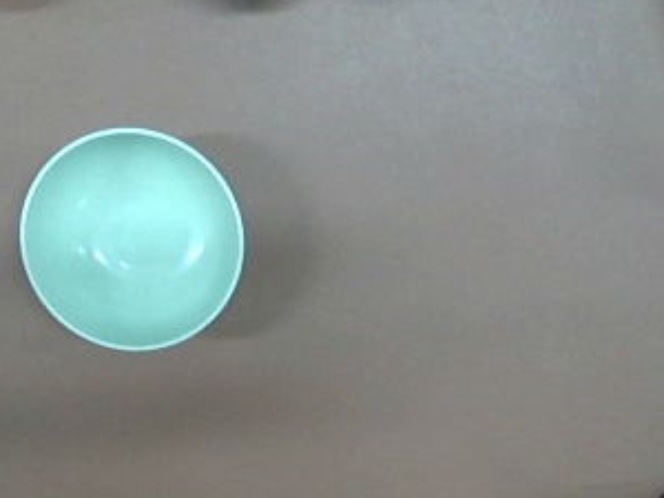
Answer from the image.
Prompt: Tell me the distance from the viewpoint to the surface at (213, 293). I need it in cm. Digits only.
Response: 53.2

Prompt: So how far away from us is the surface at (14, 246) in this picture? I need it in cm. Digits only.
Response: 57.0

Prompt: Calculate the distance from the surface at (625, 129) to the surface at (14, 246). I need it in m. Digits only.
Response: 0.407

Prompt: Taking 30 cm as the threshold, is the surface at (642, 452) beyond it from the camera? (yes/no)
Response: yes

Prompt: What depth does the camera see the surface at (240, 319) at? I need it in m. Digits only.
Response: 0.577

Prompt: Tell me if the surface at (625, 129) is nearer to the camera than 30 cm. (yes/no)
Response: no

